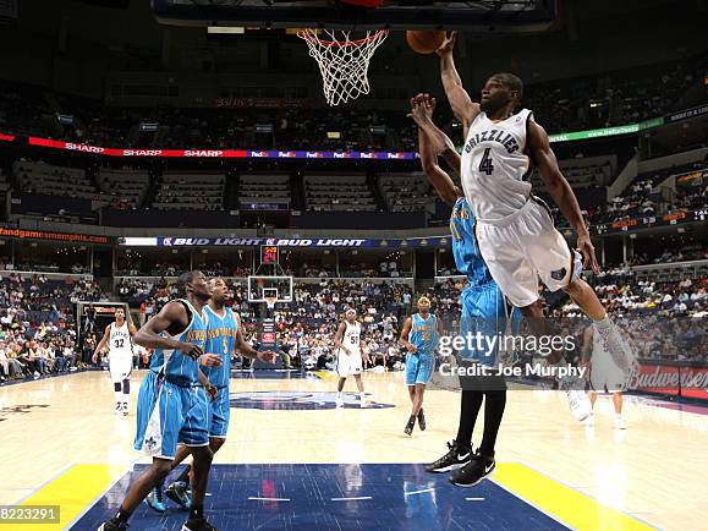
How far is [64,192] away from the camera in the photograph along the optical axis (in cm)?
3735

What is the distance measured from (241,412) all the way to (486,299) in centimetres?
1108

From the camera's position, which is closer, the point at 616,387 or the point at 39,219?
the point at 616,387

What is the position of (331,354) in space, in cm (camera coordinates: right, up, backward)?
(-87, -352, -2816)

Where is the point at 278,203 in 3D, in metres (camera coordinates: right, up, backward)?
(-4.07, 3.31, -38.14)

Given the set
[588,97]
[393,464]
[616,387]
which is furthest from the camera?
[588,97]

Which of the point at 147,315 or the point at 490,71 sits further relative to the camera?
the point at 490,71

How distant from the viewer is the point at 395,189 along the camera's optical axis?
40.6 meters

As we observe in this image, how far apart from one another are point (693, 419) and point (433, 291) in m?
22.7

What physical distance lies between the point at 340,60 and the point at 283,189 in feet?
95.5

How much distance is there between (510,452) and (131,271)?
30.2 metres

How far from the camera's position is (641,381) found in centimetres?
1611

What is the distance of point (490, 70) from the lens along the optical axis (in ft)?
137

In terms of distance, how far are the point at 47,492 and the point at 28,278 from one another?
93.1ft

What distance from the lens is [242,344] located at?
22.6 feet

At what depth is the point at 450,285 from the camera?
114 feet

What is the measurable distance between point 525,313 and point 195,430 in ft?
11.6

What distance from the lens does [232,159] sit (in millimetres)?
41656

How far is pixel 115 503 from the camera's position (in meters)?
6.60

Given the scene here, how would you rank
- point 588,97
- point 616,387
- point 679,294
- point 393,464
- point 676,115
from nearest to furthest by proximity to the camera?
point 393,464
point 616,387
point 679,294
point 676,115
point 588,97

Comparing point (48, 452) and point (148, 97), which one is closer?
point (48, 452)

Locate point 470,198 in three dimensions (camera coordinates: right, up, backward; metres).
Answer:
(0.52, 0.30, -3.19)

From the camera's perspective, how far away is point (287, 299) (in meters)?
30.3
